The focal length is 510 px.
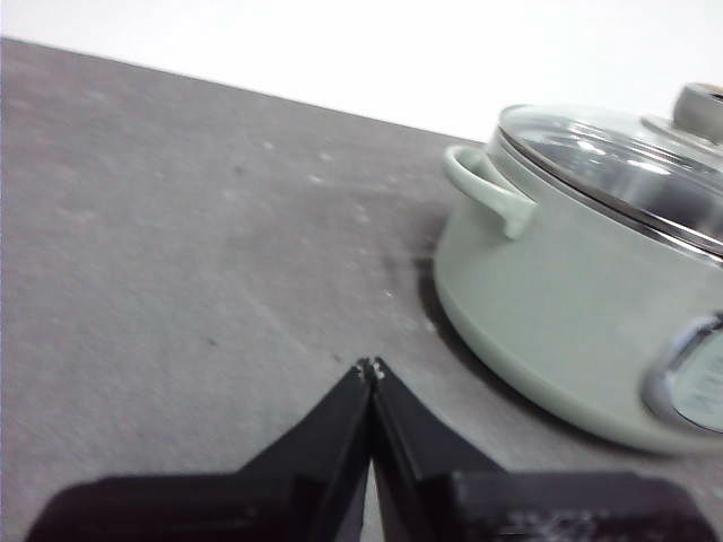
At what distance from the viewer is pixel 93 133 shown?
1.555ft

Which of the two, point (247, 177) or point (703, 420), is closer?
point (703, 420)

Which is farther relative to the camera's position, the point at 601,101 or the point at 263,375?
the point at 601,101

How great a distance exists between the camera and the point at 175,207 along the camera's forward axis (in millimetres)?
409

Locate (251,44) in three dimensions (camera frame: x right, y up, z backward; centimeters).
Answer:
(-15.7, 30.1, -68.3)

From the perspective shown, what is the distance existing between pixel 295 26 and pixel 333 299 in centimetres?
47.1

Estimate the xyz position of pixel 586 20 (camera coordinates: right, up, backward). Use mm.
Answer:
(315, 364, -748)

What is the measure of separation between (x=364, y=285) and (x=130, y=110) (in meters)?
0.34

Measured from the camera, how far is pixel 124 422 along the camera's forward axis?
245mm

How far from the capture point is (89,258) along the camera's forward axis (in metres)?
0.33

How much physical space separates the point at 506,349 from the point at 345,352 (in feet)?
0.33

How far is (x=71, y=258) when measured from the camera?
0.33m

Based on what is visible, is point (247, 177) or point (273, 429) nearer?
point (273, 429)

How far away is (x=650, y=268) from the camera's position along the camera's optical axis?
0.808 feet

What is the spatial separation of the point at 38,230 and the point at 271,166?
0.761 ft

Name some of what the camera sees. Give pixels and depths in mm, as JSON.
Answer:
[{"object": "pot", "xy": [576, 283], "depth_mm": 270}]

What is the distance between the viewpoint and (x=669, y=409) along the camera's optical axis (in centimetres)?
26.6

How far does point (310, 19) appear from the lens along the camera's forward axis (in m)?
0.68
